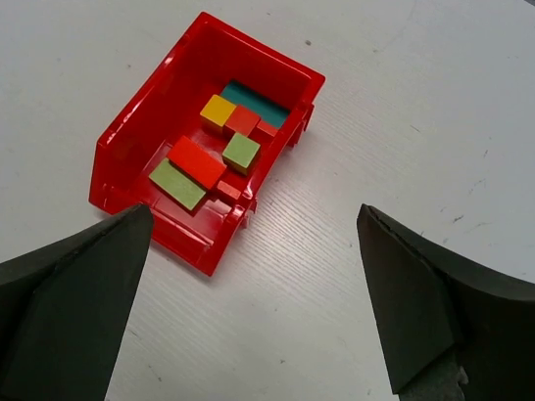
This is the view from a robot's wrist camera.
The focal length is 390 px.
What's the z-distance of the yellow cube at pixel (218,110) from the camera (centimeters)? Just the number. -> 34.7
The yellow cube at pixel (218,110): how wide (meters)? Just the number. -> 0.024
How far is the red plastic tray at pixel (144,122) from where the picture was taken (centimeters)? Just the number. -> 30.9
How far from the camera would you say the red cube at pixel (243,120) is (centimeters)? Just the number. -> 34.6
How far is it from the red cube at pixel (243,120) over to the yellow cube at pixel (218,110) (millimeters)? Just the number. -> 25
